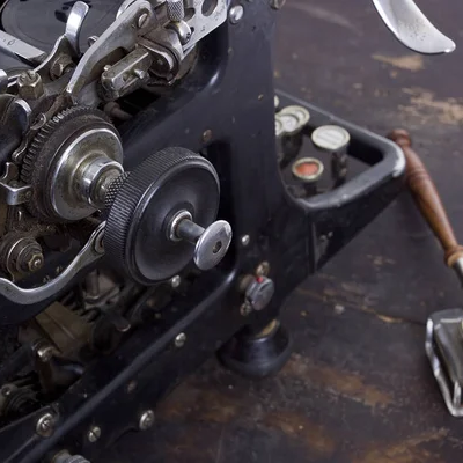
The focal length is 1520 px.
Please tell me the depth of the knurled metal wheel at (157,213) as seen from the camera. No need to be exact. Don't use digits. Fifty-three centimetres.
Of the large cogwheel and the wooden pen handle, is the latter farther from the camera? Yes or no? Yes.
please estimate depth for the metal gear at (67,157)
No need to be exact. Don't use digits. Fifty-four centimetres.
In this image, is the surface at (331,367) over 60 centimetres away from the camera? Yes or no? Yes.
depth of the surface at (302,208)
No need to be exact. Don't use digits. Sixty-eight centimetres.
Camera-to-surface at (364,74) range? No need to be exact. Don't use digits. Eighty-nine centimetres.
